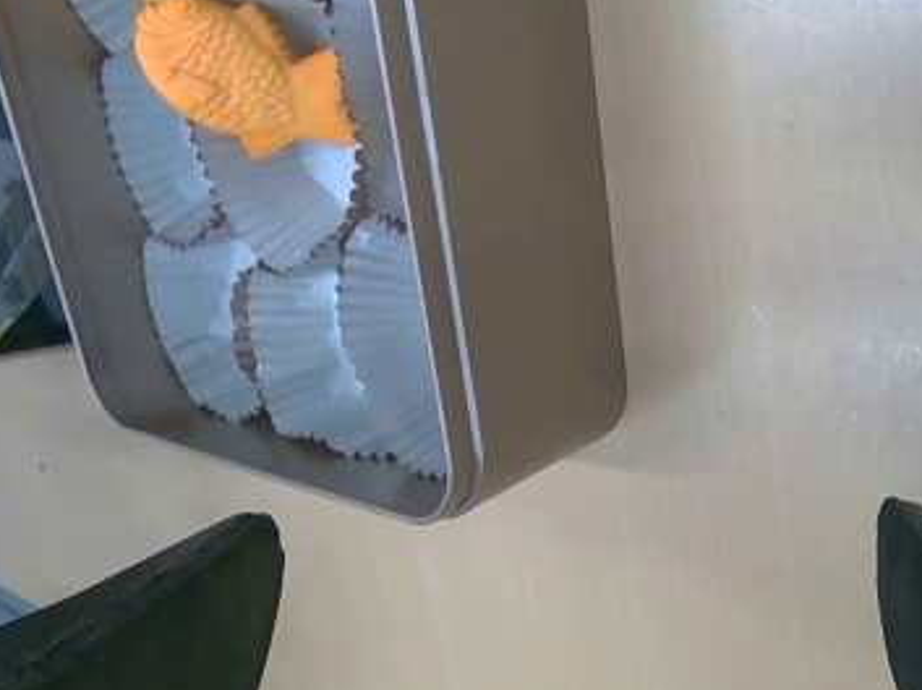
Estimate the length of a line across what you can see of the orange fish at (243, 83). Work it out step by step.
True size ≈ 3.3 cm
Edge pixels: (216, 131), (277, 28)
Apparent size = √((277 - 216)² + (131 - 28)²) = 120 px
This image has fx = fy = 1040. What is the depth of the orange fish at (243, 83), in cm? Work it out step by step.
Depth = focal length · true size / apparent size = 1040 · 3.3 / 120 = 28.6 cm
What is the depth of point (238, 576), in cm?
13.1
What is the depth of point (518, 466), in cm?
24.0
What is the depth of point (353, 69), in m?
0.253
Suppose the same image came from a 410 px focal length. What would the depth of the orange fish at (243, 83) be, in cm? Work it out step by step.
Depth = focal length · true size / apparent size = 410 · 3.3 / 120 = 11.3 cm
